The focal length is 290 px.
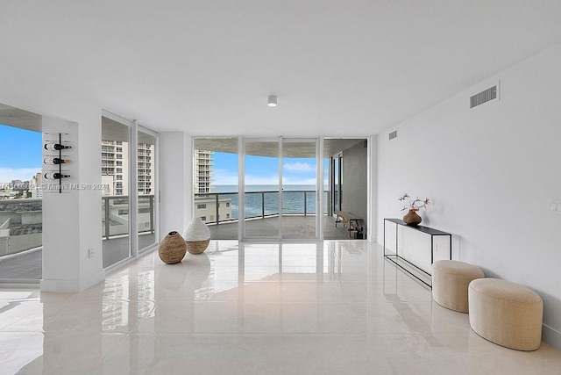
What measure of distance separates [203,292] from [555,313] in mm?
3409

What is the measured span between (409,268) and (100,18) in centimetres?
485

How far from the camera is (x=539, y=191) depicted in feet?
8.26

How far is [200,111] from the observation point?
178 inches

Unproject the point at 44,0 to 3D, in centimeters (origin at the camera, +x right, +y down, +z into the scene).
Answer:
(-146, -116, 178)

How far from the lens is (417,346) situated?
237 cm

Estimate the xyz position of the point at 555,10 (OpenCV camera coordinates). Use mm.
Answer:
(1796, -1157, 1881)

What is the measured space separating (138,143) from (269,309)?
4.19 m

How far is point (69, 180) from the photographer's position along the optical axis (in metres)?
3.59

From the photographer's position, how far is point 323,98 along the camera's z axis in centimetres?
382

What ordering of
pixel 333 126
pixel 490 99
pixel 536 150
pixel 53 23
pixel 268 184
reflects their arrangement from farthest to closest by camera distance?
pixel 268 184, pixel 333 126, pixel 490 99, pixel 536 150, pixel 53 23

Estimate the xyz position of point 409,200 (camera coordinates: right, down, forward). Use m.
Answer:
(2.18, 0.22, 4.84)

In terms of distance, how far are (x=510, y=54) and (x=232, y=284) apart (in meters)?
3.82

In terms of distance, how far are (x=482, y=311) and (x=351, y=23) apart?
2583 mm

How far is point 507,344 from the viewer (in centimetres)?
233

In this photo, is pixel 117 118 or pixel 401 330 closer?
pixel 401 330

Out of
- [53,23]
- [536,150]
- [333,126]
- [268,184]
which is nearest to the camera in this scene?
[53,23]

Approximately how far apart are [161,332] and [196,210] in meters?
4.88

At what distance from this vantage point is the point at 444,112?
3896 millimetres

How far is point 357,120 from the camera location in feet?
17.0

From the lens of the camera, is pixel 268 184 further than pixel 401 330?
Yes

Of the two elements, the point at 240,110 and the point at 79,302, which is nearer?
the point at 79,302

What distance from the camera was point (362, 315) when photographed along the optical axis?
2904 mm
